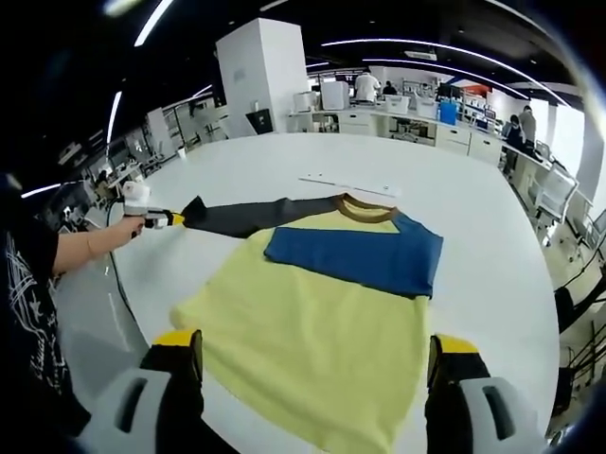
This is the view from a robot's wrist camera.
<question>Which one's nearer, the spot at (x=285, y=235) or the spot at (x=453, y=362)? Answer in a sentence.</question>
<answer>The spot at (x=453, y=362) is in front.</answer>
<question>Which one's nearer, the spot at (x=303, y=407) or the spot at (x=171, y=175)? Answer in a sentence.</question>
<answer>The spot at (x=303, y=407) is in front.</answer>
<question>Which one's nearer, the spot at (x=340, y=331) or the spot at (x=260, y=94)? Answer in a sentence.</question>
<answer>The spot at (x=340, y=331) is in front.</answer>
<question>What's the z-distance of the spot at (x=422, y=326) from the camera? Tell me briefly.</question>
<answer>8.5 in, roughly.</answer>
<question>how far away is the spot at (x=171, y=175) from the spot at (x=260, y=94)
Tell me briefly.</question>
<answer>Roughly 79.6 in.</answer>
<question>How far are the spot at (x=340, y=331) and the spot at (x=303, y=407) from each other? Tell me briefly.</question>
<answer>4.3 in or so.</answer>
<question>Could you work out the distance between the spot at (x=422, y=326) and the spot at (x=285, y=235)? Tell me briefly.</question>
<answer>roughly 11.4 in</answer>
